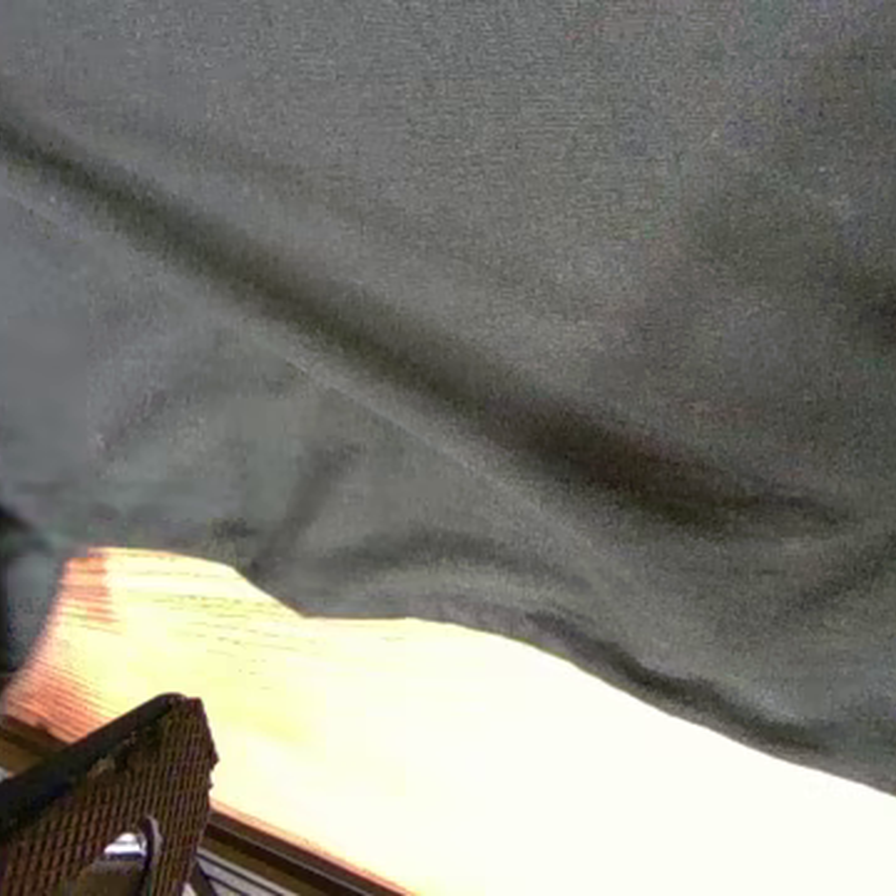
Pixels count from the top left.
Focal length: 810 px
**Question:** Is moving up or moving down in the wrist cam view what aims the gripper at the cloth @ x=740, y=347? Answer in a sentence.
**Answer:** To aim directly at the cloth @ x=740, y=347, the end effector must shift, in its own camera frame, up.

**Question:** How far into the scene is the cloth @ x=740, y=347, counting from the camera (mm)? Answer in a sentence.
**Answer:** In camera coordinates, the cloth @ x=740, y=347 has a depth of 156 millimetres.

**Question:** Determine the left-right offset of the cloth @ x=740, y=347 from the fingertips. Use mm. Answer in a sentence.
**Answer:** With respect to the gripper tips, the lateral displacement of the cloth @ x=740, y=347 is 35 millimetres right.

